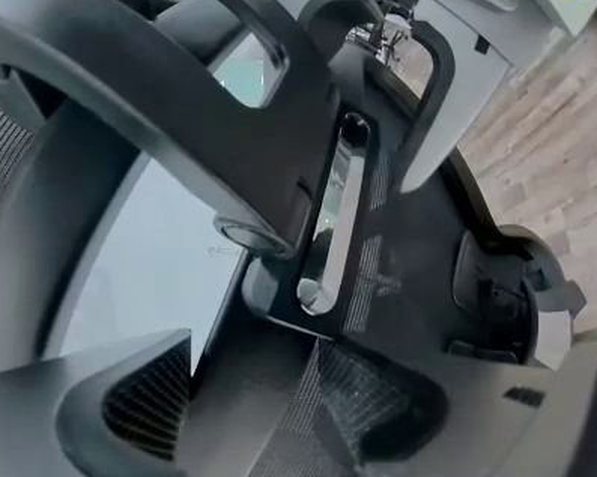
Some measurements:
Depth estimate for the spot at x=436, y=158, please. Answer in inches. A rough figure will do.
5

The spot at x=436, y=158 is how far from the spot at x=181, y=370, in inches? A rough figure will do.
7

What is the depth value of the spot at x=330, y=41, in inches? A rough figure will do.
4

